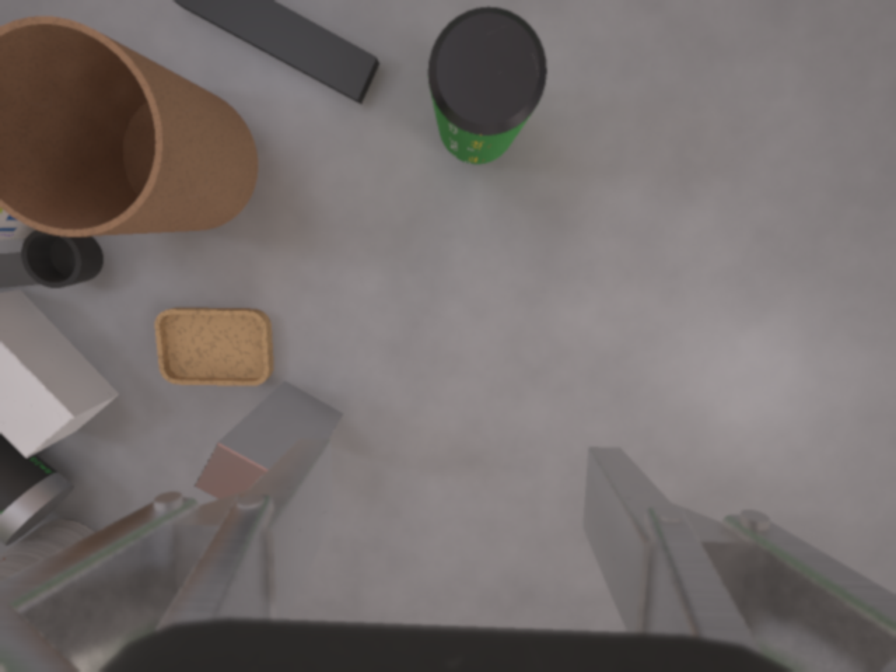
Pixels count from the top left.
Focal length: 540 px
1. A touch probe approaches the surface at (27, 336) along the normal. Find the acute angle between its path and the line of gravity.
About 90°
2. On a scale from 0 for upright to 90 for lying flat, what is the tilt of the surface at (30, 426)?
About 90°
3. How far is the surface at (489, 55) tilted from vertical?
About 90°
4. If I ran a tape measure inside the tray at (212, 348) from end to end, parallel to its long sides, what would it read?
About 74 millimetres
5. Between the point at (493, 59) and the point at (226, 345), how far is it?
About 278 millimetres
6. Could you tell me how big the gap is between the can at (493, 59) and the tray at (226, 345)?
About 176 millimetres
